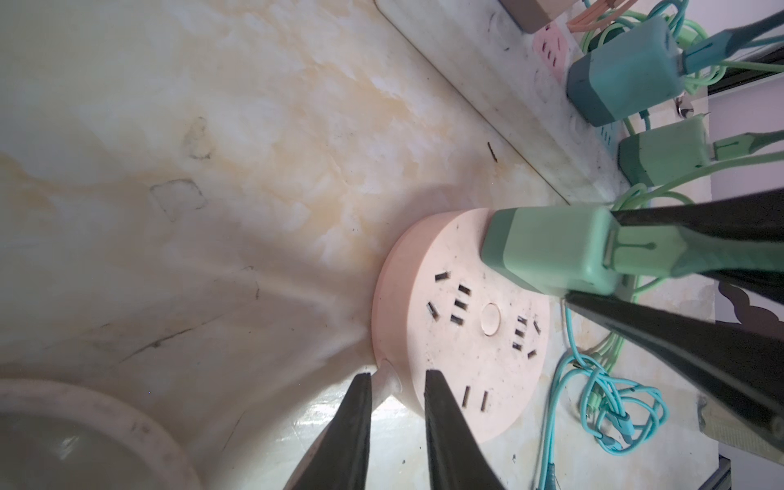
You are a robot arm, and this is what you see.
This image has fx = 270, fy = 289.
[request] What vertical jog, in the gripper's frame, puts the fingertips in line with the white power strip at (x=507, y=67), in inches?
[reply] 3.8 up
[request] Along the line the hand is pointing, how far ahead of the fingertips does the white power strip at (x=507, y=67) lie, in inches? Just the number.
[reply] 4.1
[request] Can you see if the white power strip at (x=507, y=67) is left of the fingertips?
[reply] no
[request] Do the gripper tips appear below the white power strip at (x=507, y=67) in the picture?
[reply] yes
